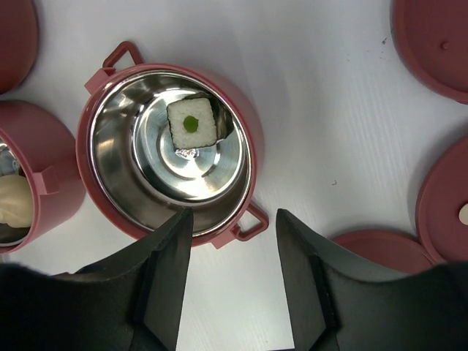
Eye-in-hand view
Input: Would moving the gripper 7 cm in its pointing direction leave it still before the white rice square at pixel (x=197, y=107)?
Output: Yep
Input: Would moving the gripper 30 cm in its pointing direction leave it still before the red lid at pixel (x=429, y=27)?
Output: Nope
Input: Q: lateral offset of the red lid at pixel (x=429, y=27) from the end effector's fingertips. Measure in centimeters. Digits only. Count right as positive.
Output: 14.5
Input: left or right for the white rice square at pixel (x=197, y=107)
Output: left
